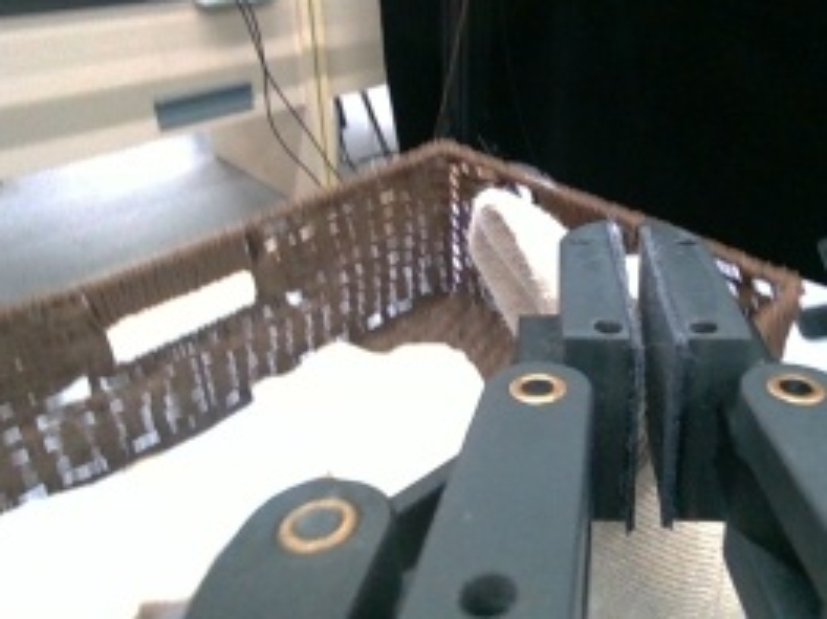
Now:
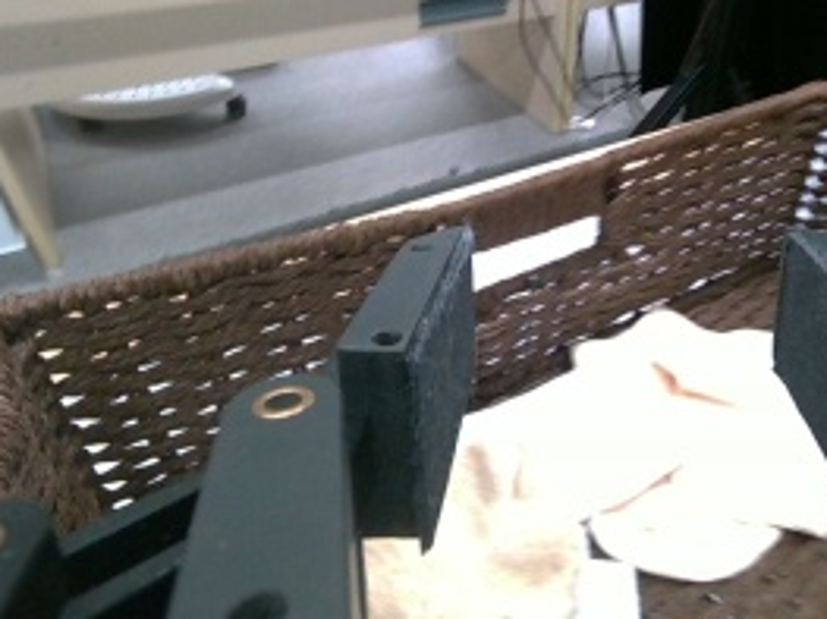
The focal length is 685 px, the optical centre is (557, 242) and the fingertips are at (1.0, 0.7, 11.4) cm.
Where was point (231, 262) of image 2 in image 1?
out of view
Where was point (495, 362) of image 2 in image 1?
[173, 416]
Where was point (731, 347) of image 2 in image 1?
[396, 361]
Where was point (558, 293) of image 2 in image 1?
[223, 344]
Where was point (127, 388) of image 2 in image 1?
out of view
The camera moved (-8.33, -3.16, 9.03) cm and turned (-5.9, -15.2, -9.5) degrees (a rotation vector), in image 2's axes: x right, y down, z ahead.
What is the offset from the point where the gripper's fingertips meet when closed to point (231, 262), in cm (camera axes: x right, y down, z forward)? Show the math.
In image 1: out of view, so can't triangulate
Depth: about 23.1 cm
Right of the camera = (x - centre x) * depth / focal length = (231 - 557) * 23.1 / 685 = -11.0 cm
Down from the camera = (y - centre y) * depth / focal length = (262 - 242) * 23.1 / 685 = 0.7 cm
From the fingertips = (right, down, depth) - fingertips = (-11.0, 0.7, 23.1) - (1.0, 0.7, 11.4) = (-12.0, 0.0, 11.7) cm
Would the fingertips close on that exact spot? no
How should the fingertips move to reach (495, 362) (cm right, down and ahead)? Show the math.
In image 1: (173, 416)
Lens distortion: small
Without the rotation = (173, 416) rotated by (5.9, 15.2, 9.5) degrees = (374, 285)
Shift in x = 374 - 495 = -121 px
Pixels from centre = 374 - 557 = -183 px
Depth = (focal length * move right - pixels from centre * move ahead) / shift = (685 * (-8.33) - (-183) * 9.03) / (-121) = (-5706.05 - (-1652.49)) / (-121) = -4053.56 / (-121) = 33.5 cm
Right of the camera = (x - centre x) * depth / focal length = (495 - 557) * 33.5 / 685 = -3.0 cm
Down from the camera = (y - centre y) * depth / focal length = (362 - 242) * 33.5 / 685 = 5.9 cm
From the fingertips = (right, down, depth) - fingertips = (-3.0, 5.9, 33.5) - (1.0, 0.7, 11.4) = (-4.0, 5.2, 22.1) cm
Would the fingertips close on that exact spot? no
